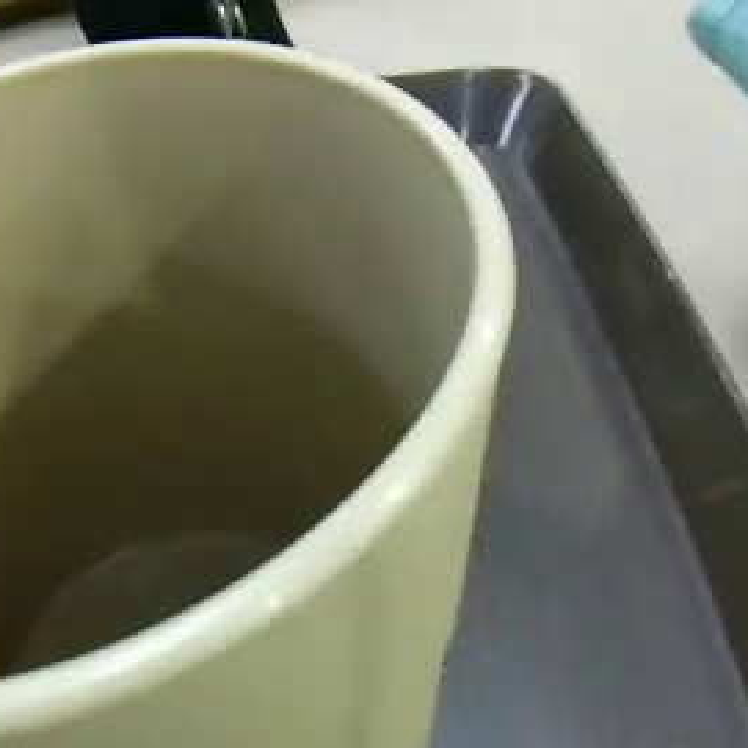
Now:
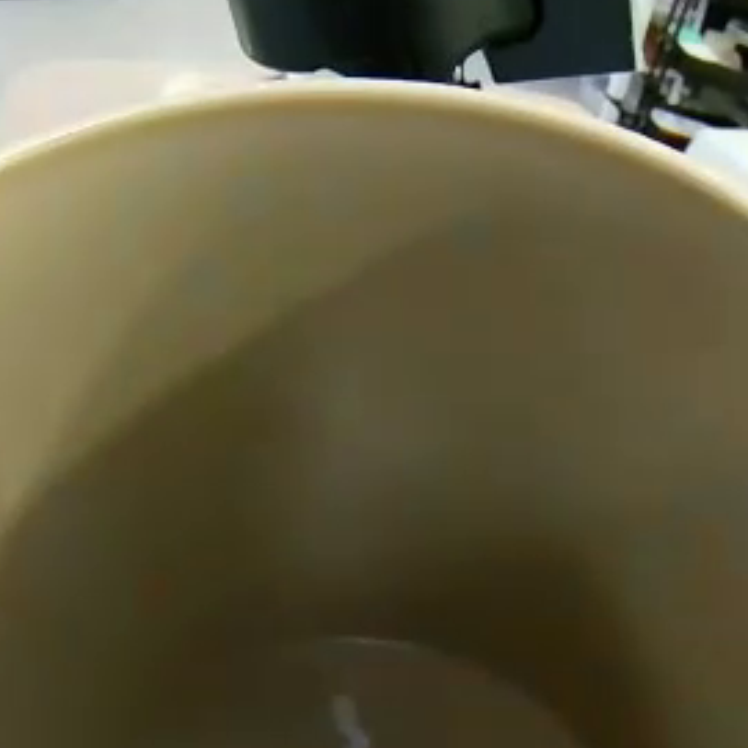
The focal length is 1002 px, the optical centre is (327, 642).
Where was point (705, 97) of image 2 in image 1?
out of view
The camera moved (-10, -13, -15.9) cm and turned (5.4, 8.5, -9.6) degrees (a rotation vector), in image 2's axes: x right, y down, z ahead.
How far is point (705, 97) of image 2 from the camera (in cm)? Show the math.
Same point in image 1: out of view, so can't triangulate
Estimated depth ~ 267.3 cm
